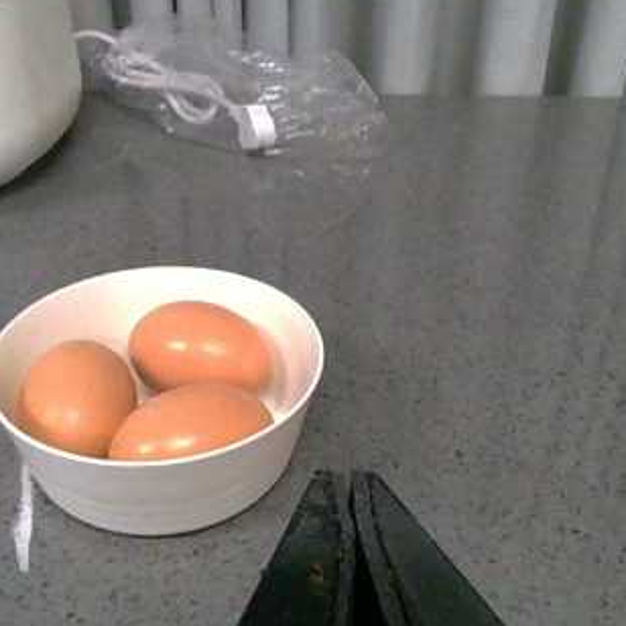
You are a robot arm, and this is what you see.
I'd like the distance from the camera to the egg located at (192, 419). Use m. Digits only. 0.258
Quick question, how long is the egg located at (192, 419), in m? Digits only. 0.050
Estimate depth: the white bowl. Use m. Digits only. 0.250
